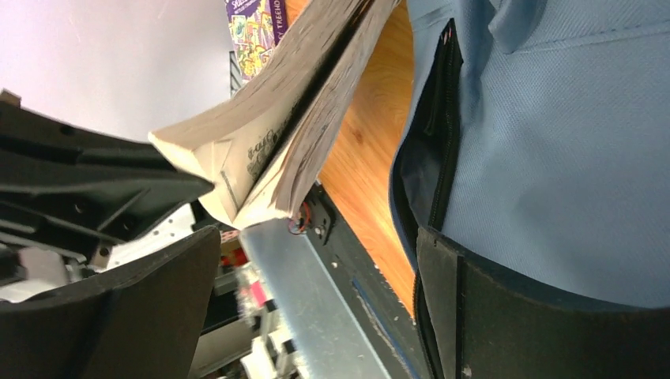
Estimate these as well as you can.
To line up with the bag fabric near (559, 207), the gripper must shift right.
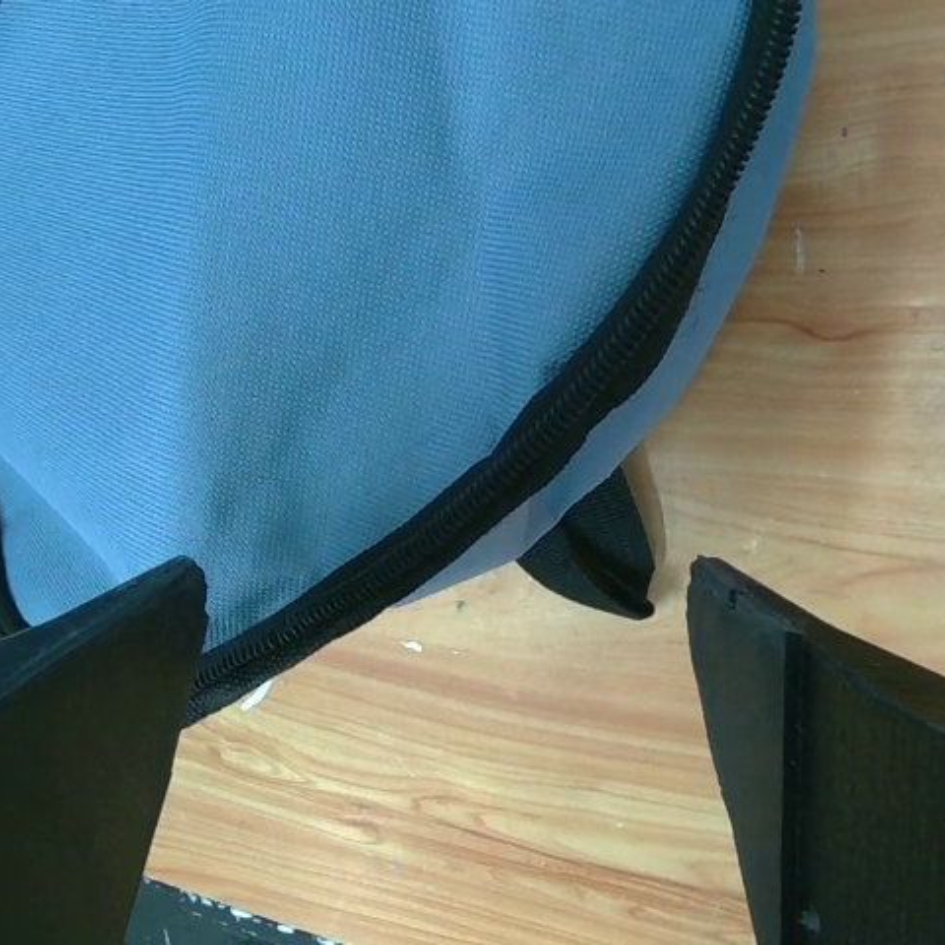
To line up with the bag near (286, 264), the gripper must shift left.
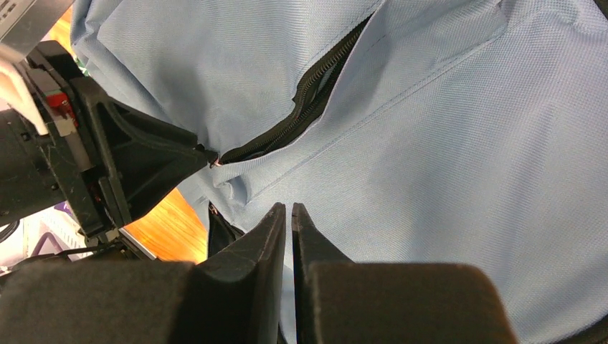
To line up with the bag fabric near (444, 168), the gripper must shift right.
